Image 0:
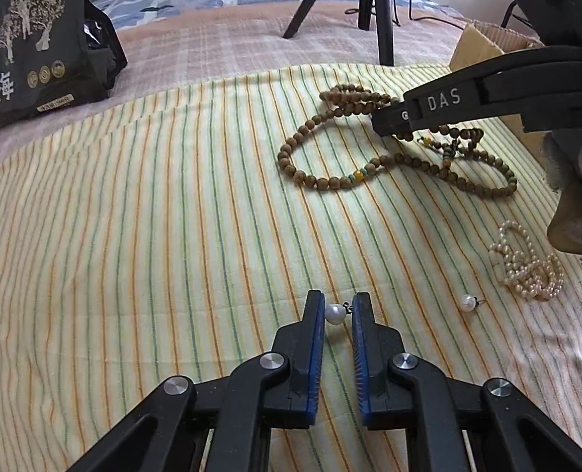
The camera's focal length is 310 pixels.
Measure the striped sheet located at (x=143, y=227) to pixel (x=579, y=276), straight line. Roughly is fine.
About 27 centimeters.

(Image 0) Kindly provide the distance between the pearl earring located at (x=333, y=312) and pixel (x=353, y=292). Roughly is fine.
About 2 centimeters.

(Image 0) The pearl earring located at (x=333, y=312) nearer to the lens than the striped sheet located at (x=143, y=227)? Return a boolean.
True

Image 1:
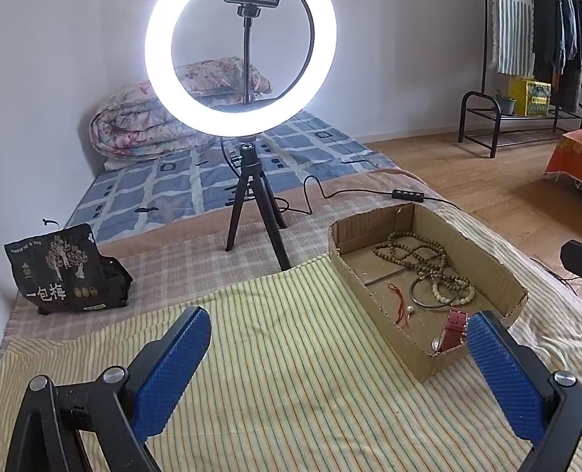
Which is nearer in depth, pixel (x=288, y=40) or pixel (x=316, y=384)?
Pixel (x=316, y=384).

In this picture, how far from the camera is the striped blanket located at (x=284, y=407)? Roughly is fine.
About 30 centimeters.

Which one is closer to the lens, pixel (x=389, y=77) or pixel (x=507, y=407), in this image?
Pixel (x=507, y=407).

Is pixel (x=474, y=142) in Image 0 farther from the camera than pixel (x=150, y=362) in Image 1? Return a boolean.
True

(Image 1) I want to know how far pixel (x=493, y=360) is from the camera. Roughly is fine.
About 7 centimeters.

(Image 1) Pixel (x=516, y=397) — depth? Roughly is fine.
About 6 centimeters.

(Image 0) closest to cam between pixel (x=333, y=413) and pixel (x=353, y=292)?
Pixel (x=333, y=413).

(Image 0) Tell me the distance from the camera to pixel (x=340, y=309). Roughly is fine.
About 12 centimeters.

